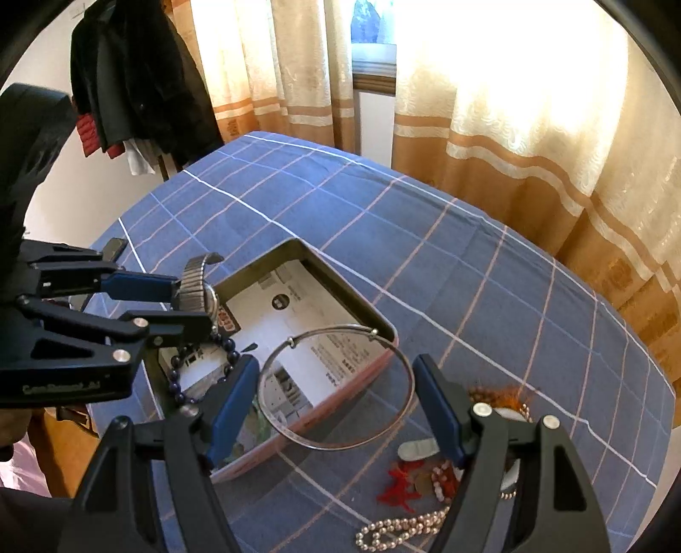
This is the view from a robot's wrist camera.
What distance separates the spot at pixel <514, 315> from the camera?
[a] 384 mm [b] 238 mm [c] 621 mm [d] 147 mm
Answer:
[b] 238 mm
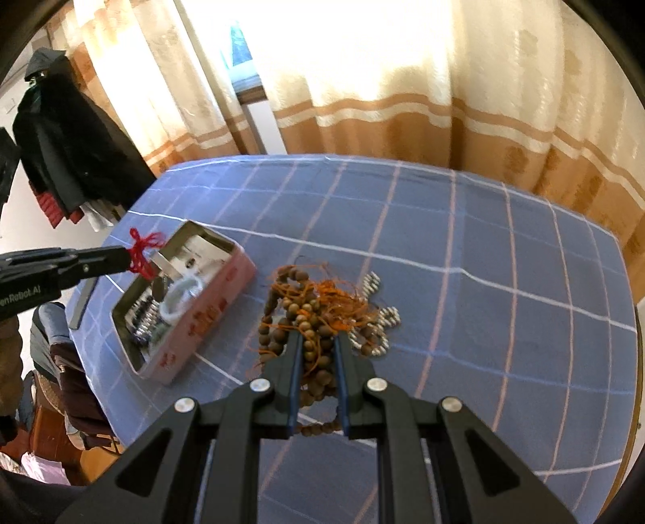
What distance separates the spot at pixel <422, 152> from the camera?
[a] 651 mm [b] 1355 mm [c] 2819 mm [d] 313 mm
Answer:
[a] 651 mm
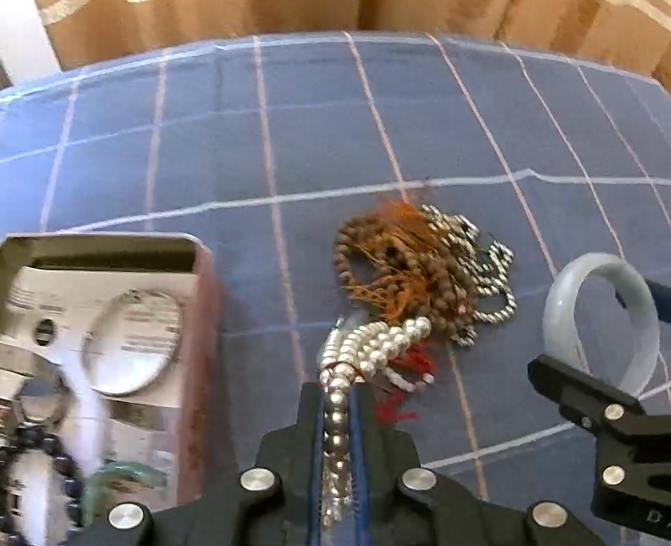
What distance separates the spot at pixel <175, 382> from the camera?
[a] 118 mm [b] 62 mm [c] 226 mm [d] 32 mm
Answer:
[c] 226 mm
